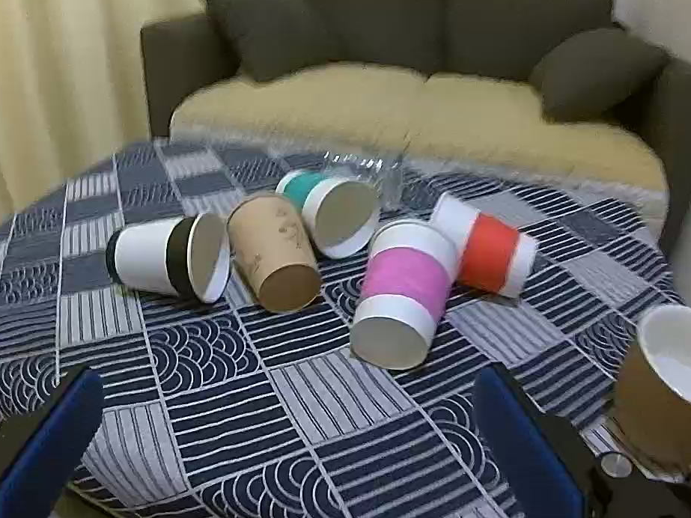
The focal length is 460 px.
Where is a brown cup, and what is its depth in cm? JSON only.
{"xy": [275, 254], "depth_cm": 34.4}
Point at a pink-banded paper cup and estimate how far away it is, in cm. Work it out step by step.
Pixel: (412, 257)
Edges: (363, 283), (445, 306)
Size in pixels = sqrt((445 - 363)**2 + (306 - 283)**2) = 85 px
True size ~ 5.8 cm
Depth = focal length * true size / size in pixels = 460 * 5.8 / 85 = 31.4 cm
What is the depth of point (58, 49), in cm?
100.7
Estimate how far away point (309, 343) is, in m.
0.333
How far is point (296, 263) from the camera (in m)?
0.338
